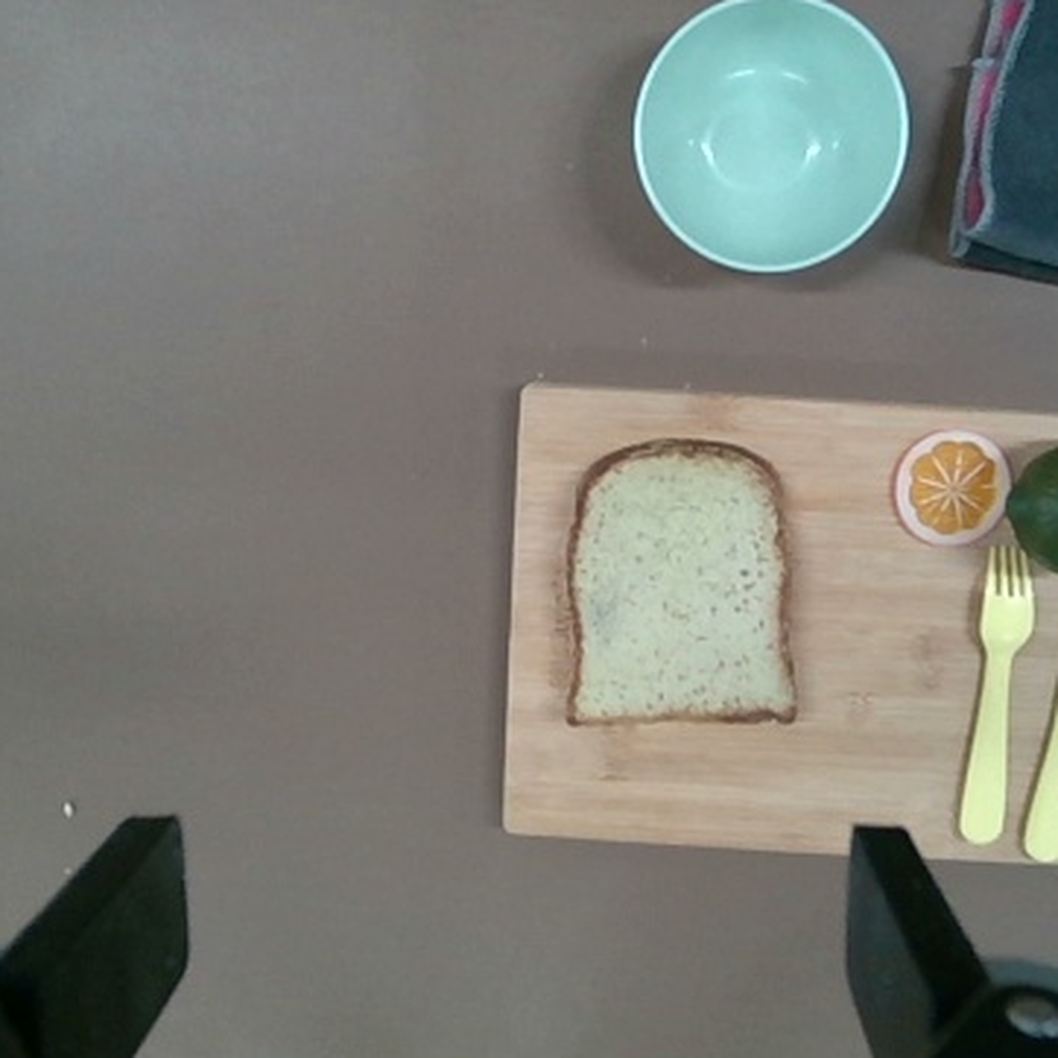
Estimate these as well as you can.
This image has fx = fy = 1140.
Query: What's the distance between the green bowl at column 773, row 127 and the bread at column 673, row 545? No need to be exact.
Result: 21 cm.
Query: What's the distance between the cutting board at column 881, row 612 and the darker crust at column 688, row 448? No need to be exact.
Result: 13 cm.
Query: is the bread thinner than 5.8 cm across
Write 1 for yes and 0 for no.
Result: 0
